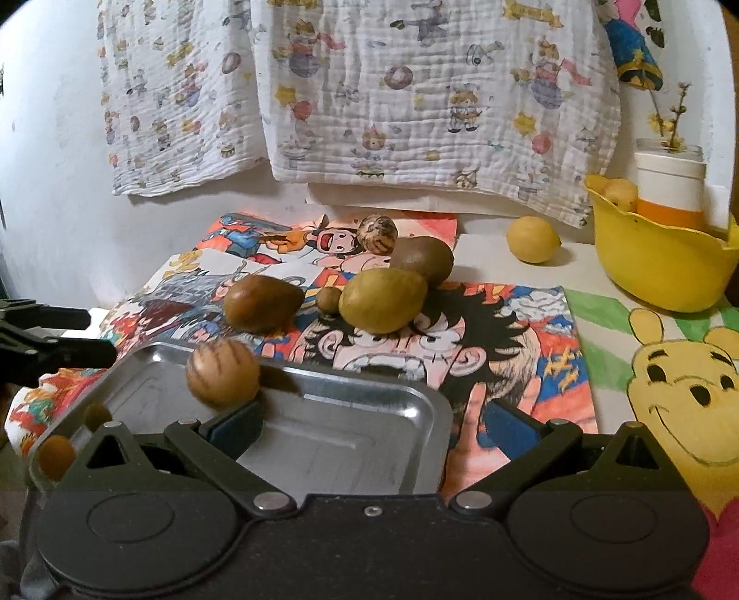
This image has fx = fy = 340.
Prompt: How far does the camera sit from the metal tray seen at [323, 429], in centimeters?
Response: 21.1 centimeters or so.

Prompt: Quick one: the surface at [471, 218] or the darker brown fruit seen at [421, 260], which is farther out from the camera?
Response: The surface at [471, 218] is farther.

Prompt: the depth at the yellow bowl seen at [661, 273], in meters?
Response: The camera is 0.232 meters from the yellow bowl seen at [661, 273].

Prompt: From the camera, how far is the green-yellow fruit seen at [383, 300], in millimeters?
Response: The green-yellow fruit seen at [383, 300] sits about 262 millimeters away.

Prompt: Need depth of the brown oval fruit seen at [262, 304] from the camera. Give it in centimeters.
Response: It's 28.9 centimeters away.

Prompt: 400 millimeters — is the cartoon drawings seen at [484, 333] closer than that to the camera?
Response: yes

